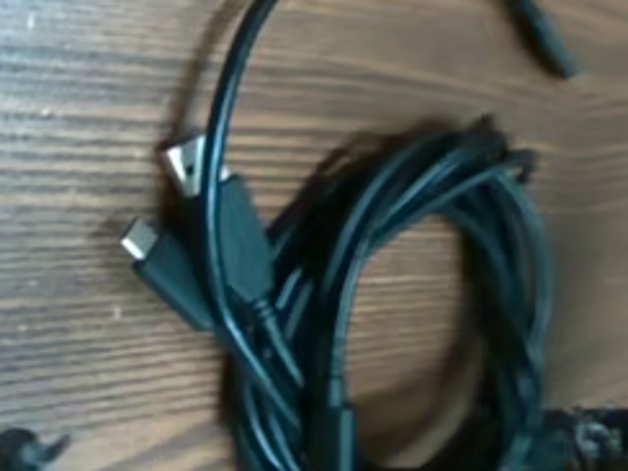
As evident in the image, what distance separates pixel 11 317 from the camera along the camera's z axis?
185 mm

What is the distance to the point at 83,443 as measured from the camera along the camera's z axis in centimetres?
20.1

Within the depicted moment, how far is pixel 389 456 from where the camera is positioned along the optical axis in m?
0.264

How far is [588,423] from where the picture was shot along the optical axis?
261 mm

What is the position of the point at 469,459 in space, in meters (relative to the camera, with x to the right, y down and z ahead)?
(0.047, 0.067, 0.254)

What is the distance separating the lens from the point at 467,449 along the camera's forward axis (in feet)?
0.844

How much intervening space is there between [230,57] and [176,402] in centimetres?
8.7

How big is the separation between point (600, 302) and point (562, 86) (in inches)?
3.43

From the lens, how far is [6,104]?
6.87 inches

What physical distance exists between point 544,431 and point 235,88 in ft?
0.473

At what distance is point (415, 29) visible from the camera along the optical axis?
0.235 meters

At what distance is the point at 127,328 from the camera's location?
202 millimetres

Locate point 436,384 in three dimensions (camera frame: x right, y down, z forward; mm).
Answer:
(39, 47, 270)

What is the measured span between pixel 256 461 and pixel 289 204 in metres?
0.068

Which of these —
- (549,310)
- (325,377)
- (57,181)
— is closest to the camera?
(57,181)

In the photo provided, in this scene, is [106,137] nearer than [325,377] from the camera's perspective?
Yes

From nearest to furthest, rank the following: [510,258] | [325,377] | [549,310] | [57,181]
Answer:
[57,181] < [325,377] < [510,258] < [549,310]

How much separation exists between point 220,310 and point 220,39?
0.213 ft

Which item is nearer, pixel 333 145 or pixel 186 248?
pixel 186 248

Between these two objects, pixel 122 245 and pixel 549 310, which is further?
pixel 549 310

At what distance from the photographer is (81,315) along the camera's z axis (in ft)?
0.637

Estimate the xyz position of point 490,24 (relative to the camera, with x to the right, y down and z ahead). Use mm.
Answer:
(54, -64, 252)

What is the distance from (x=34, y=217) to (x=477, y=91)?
5.41 inches
